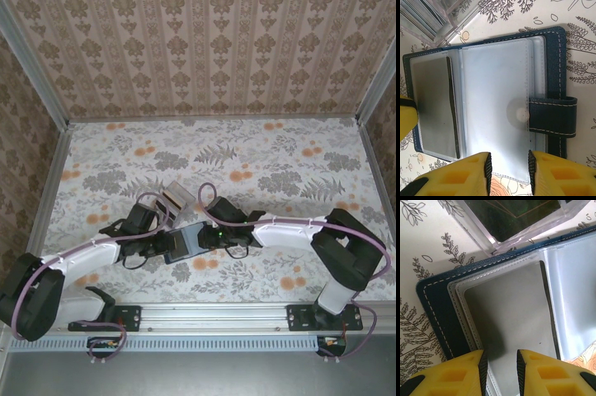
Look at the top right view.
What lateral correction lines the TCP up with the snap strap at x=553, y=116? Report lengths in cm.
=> 2.5 cm right
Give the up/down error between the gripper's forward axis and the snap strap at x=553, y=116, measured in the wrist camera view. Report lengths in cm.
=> 2.4 cm up
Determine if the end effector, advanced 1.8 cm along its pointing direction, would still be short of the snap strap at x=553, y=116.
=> no
